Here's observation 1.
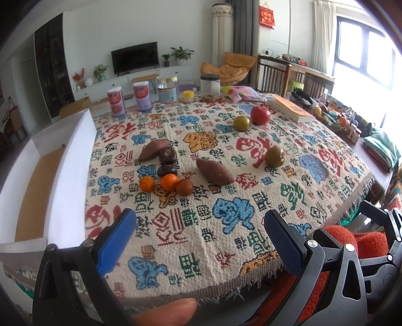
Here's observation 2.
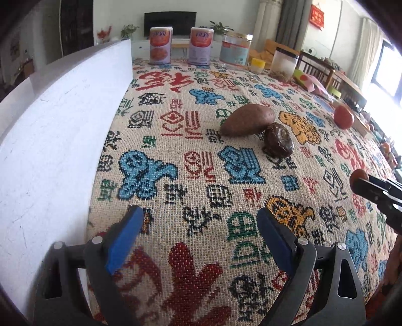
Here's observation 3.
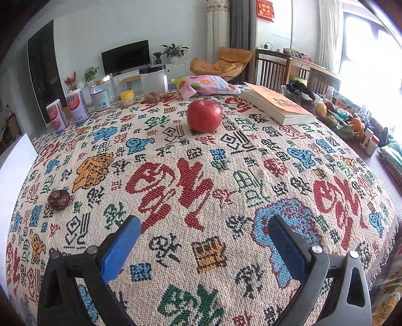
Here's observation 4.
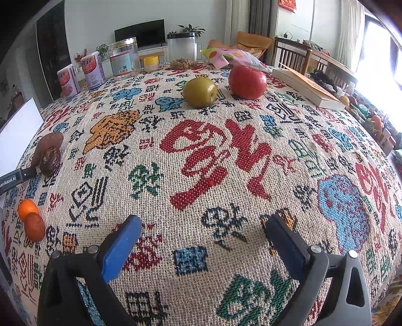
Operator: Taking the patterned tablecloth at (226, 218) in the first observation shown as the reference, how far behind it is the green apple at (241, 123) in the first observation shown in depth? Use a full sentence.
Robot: The offset in depth of the green apple at (241, 123) in the first observation shown relative to the patterned tablecloth at (226, 218) in the first observation shown is 7.1 inches.
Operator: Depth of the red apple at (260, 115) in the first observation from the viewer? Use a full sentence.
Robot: From the lens, the red apple at (260, 115) in the first observation is about 18.1 inches away.
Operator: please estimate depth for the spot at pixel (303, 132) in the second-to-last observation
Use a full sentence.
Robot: Seen from the camera, the spot at pixel (303, 132) in the second-to-last observation lies at a depth of 12.0 inches.
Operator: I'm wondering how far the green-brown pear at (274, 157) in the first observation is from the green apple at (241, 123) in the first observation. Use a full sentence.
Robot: The green apple at (241, 123) in the first observation and the green-brown pear at (274, 157) in the first observation are 6.3 inches apart.
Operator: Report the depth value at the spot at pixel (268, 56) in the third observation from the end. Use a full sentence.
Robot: The z-distance from the camera to the spot at pixel (268, 56) in the third observation from the end is 63.3 inches.
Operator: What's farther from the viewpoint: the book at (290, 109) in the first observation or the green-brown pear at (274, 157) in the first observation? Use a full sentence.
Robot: Between the book at (290, 109) in the first observation and the green-brown pear at (274, 157) in the first observation, the object deeper in the scene is the book.
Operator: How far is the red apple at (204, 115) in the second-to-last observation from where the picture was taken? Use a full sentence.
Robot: The red apple at (204, 115) in the second-to-last observation has a depth from the camera of 10.4 inches.
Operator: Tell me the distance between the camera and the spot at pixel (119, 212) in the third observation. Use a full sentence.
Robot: The spot at pixel (119, 212) in the third observation has a depth from the camera of 6.9 inches.
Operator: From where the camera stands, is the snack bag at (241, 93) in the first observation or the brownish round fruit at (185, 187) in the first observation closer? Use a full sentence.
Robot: Of the snack bag at (241, 93) in the first observation and the brownish round fruit at (185, 187) in the first observation, nearest the camera position is the brownish round fruit.
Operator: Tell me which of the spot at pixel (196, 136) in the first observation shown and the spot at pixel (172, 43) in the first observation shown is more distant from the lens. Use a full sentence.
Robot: For the spot at pixel (196, 136) in the first observation shown versus the spot at pixel (172, 43) in the first observation shown, the deeper object is the spot at pixel (172, 43) in the first observation shown.
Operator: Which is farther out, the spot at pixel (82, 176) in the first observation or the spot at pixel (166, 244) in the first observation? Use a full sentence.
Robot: For the spot at pixel (82, 176) in the first observation versus the spot at pixel (166, 244) in the first observation, the deeper object is the spot at pixel (82, 176) in the first observation.
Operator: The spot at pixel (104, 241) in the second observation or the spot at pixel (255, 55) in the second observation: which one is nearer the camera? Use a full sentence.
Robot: From the camera's viewpoint, the closer of the spot at pixel (104, 241) in the second observation and the spot at pixel (255, 55) in the second observation is the spot at pixel (104, 241) in the second observation.
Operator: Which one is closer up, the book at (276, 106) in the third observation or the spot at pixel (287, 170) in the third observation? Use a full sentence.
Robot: Depth-wise, of the book at (276, 106) in the third observation and the spot at pixel (287, 170) in the third observation, the nearer is the spot at pixel (287, 170) in the third observation.
